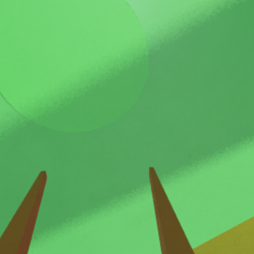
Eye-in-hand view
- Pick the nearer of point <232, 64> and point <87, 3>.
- Point <87, 3>
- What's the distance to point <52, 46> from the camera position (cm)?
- 14.4 cm
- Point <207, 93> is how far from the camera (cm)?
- 16.6 cm
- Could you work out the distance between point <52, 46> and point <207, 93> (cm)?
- 9.5 cm
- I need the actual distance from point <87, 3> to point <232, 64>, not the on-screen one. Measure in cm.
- 8.8 cm
